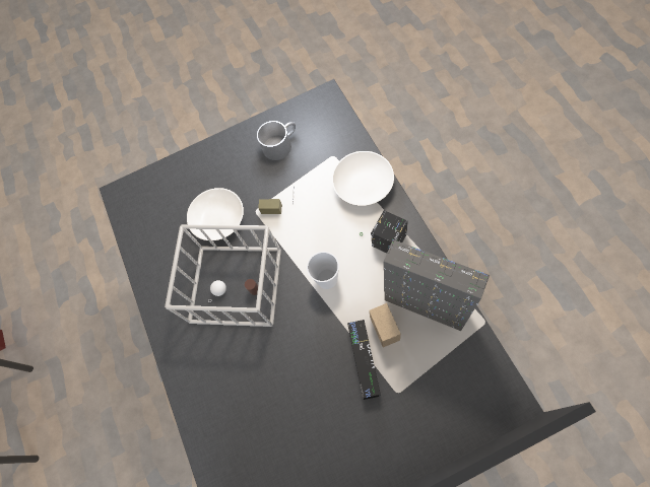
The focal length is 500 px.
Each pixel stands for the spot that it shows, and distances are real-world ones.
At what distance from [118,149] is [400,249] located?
2041 millimetres

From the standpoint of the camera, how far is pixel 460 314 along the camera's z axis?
45.42 inches

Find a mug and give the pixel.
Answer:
(273, 137)

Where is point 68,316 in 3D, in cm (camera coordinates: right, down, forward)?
(-116.8, 33.1, 229.0)

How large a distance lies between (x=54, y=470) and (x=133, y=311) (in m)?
0.694

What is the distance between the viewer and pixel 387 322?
1.232m

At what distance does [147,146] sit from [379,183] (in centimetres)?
159.2

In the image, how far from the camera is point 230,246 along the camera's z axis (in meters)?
1.412

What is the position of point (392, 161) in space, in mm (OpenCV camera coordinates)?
(322, -390, 2396)

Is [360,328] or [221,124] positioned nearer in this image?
[360,328]

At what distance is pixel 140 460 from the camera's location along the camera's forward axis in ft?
6.617

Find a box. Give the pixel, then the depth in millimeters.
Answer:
(385, 325), 1230 millimeters

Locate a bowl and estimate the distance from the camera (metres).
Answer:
(215,212), 1.494 metres

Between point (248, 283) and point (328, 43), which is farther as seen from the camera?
point (328, 43)

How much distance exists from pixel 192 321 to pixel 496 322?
1272 millimetres

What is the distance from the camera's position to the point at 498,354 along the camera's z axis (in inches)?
49.35

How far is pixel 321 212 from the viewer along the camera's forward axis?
145.6 cm

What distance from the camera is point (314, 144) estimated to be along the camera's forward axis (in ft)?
5.079

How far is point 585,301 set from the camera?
80.64 inches

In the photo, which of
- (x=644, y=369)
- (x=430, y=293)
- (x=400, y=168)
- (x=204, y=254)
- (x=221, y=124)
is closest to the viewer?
(x=430, y=293)
